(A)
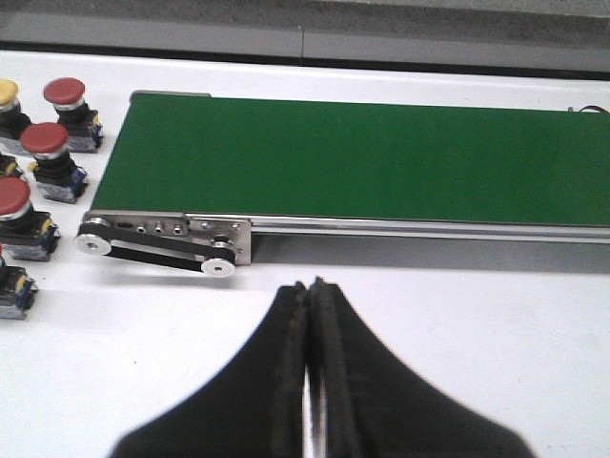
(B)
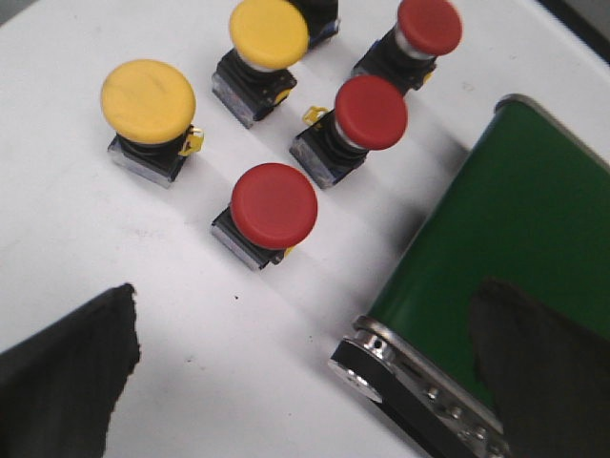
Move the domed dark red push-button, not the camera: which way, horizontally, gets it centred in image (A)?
right
